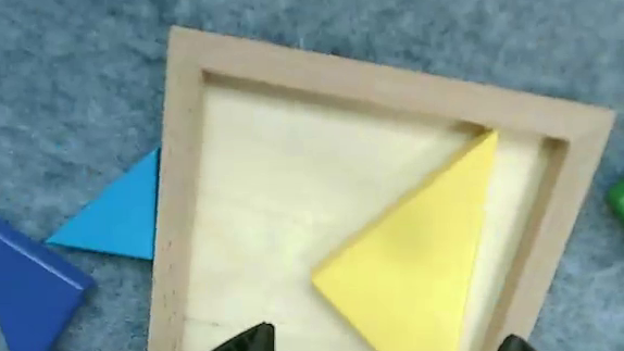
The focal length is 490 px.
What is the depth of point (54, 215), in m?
0.160
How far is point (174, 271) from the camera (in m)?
0.155
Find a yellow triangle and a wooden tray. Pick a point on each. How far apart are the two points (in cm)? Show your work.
Yellow triangle: pixel (425, 279), depth ≈ 15.1 cm
Wooden tray: pixel (179, 202), depth ≈ 14.7 cm
Difference in the image plane ≈ 7.8 cm
Depth difference = 15.1 - 14.7 = 0.4 cm
Straight-line distance = √(difference in the image plane² + depth difference²) = √(7.8² + 0.4²) = 7.8 cm
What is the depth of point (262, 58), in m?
0.132
